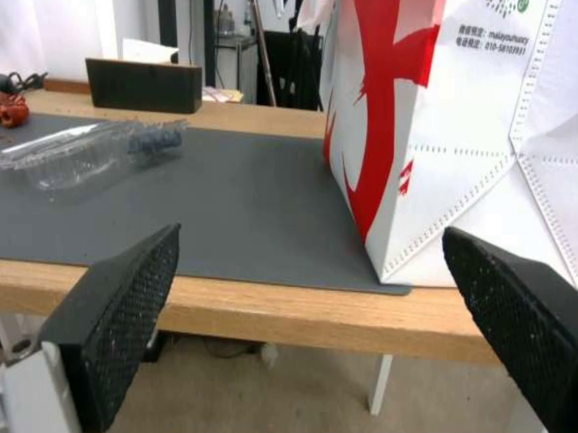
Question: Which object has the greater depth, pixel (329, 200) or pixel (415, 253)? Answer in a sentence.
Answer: From the camera's viewpoint, the farther of pixel (329, 200) and pixel (415, 253) is pixel (329, 200).

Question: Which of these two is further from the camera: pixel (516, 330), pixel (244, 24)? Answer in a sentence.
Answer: Between pixel (516, 330) and pixel (244, 24), the more distant from the lens is pixel (244, 24).

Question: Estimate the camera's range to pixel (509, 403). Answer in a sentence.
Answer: The camera sees pixel (509, 403) at a depth of 1186 mm.

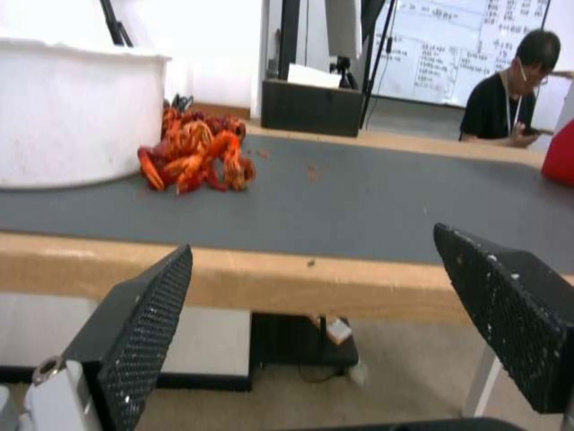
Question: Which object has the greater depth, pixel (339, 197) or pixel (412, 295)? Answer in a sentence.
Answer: From the camera's viewpoint, the farther of pixel (339, 197) and pixel (412, 295) is pixel (339, 197).

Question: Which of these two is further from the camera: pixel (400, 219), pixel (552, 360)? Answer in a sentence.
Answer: Between pixel (400, 219) and pixel (552, 360), the more distant from the lens is pixel (400, 219).

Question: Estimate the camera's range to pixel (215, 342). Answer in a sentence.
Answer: The camera sees pixel (215, 342) at a depth of 1027 mm.

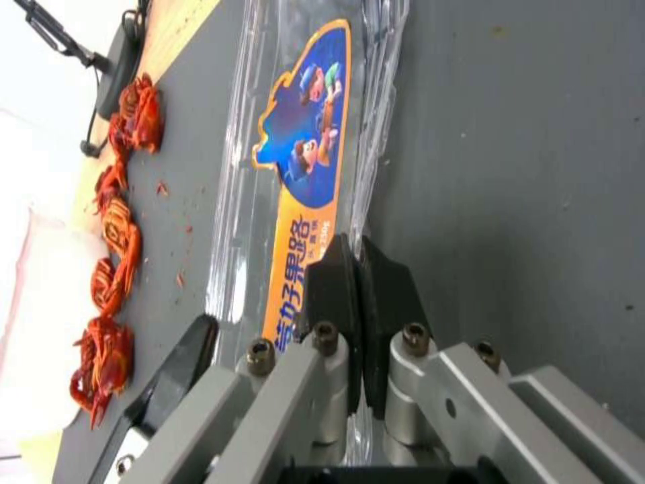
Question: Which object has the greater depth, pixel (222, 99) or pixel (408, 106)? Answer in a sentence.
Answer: From the camera's viewpoint, the farther of pixel (222, 99) and pixel (408, 106) is pixel (222, 99).

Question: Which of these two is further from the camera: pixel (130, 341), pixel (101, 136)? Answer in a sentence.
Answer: Between pixel (130, 341) and pixel (101, 136), the more distant from the lens is pixel (101, 136).

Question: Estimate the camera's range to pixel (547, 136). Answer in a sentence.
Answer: The camera sees pixel (547, 136) at a depth of 109 mm.

